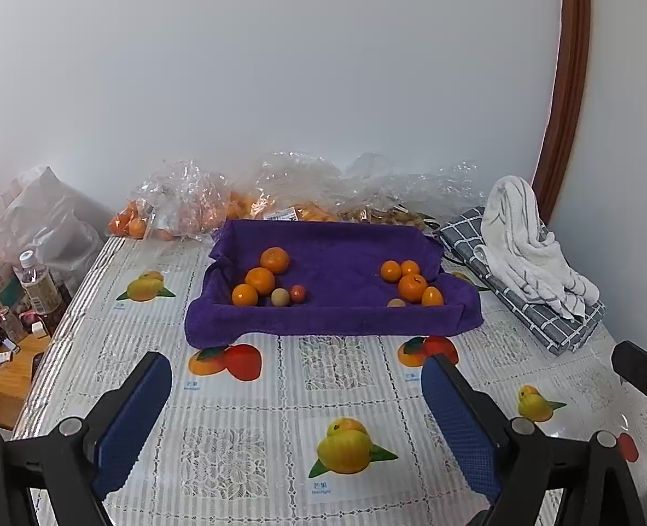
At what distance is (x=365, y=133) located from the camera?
2.035 feet

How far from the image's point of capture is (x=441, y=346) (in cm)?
40.8

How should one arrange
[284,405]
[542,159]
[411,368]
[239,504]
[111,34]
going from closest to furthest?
1. [239,504]
2. [284,405]
3. [411,368]
4. [111,34]
5. [542,159]

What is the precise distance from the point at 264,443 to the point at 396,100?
60.6 centimetres

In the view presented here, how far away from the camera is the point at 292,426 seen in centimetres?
30.2

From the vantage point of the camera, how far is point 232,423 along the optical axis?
0.296m

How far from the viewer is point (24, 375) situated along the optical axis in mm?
420

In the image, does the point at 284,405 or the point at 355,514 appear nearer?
the point at 355,514

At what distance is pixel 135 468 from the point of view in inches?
9.16

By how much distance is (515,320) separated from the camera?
460 mm

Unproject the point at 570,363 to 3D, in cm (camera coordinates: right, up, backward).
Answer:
(37.3, -14.8, -38.7)

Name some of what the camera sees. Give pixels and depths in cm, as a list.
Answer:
- purple towel [340,268]: 51.6 cm

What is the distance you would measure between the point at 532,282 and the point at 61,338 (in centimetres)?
68.5

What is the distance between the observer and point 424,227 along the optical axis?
636 mm

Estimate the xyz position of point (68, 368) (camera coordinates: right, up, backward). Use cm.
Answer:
(-29.9, -12.7, -30.0)

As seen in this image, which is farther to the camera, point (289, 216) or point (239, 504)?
point (289, 216)

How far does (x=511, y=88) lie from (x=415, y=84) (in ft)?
0.792

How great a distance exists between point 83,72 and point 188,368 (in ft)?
1.948
